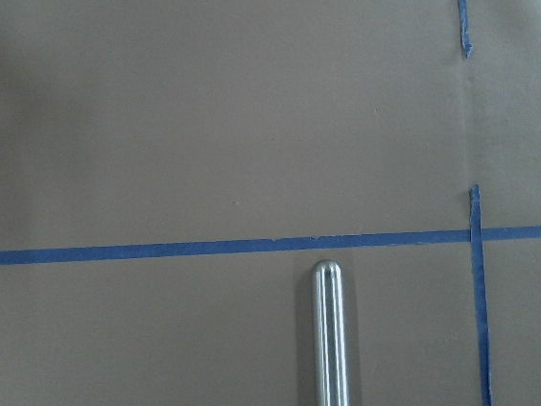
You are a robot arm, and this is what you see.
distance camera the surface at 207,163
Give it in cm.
About 34.2 centimeters from the camera.
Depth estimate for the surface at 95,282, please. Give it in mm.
Roughly 327 millimeters.
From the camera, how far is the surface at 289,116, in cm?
I'd say 35.1 centimeters.
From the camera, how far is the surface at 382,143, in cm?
Looks like 35.9 centimeters.
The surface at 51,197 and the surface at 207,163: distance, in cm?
roughly 11.6 centimeters
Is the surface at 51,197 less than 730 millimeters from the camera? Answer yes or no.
Yes
